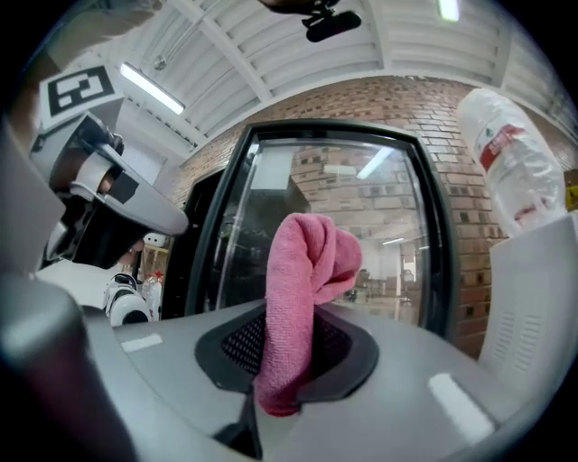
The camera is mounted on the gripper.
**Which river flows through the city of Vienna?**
The Danube.

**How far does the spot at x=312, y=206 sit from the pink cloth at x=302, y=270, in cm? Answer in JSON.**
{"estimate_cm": 13.6}

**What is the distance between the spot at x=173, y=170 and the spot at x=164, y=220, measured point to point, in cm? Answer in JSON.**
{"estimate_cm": 356.1}

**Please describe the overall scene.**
A wrist or hand-held camera looks past a dark gripper holding a piece of fabric in front of a black-framed glass panel. Behind it are a brick wall and a white ceiling with bright lights. A clear plastic-wrapped item stands on a white object at the right, and white and black equipment is visible at the left.

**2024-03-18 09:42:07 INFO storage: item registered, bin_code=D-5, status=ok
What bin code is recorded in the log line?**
D-5

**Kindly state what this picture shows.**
The picture shows a gripper holding a soft, folded cloth in front of a black-framed glass panel in a room with brick walls.

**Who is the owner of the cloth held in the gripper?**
The photo cannot show that.

